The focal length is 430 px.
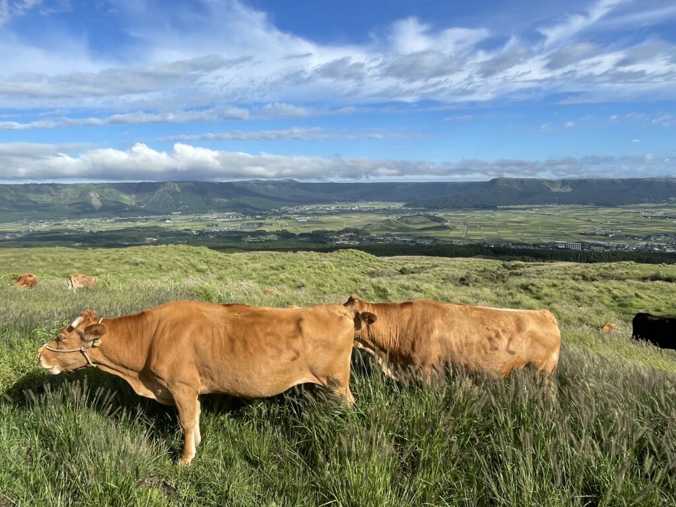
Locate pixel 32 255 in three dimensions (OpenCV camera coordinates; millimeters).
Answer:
(-27877, 211, 38938)

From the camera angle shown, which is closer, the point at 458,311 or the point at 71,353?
the point at 71,353

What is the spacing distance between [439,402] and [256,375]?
192cm

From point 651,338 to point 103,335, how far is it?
1657 cm

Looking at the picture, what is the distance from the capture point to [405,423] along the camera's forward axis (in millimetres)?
4203

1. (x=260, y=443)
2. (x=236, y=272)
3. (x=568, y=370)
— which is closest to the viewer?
(x=260, y=443)

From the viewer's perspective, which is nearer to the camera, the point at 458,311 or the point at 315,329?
the point at 315,329

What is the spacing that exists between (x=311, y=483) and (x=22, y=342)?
5528mm

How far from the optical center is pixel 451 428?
4047 millimetres

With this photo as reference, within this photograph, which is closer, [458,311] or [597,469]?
[597,469]

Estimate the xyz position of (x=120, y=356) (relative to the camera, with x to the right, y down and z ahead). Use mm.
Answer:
(-2434, 1148, 4781)

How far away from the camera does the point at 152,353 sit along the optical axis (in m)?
4.60

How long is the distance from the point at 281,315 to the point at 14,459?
275cm

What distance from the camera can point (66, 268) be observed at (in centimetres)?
3011

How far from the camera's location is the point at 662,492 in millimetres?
3271

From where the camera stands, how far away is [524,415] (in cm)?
411

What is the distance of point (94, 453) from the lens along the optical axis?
3.92m

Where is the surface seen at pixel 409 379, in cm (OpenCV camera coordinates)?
(87, 154, 521)

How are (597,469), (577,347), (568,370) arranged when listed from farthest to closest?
(577,347) → (568,370) → (597,469)

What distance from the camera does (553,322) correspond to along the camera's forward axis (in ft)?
20.2

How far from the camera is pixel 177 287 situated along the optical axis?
45.2ft

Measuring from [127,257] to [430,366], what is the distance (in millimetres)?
33248

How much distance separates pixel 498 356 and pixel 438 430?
2.12 metres
